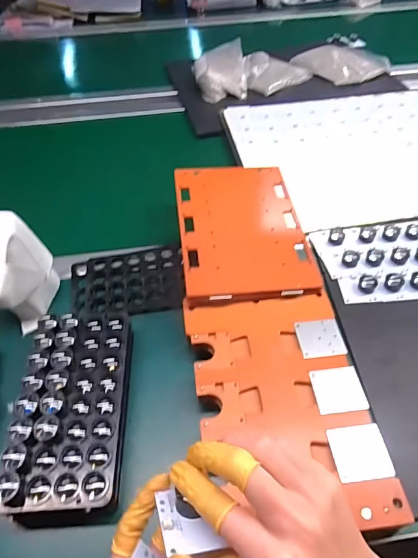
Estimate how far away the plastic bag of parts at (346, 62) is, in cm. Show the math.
Opposite edges: (290, 59), (389, 73)
Real span ≈ 23.1 cm
Span in the image = √((389 - 290)² + (73 - 59)²) = 100 px
Focal length ≈ 390 px
Distance = focal length · real span / span in the image = 390 · 23.1 / 100 = 90.1 cm
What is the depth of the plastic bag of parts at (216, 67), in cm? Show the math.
Opposite edges: (230, 41), (242, 99)
Real span ≈ 13.3 cm
Span in the image = √((242 - 230)² + (99 - 41)²) = 59 px
Distance = focal length · real span / span in the image = 390 · 13.3 / 59 = 87.9 cm
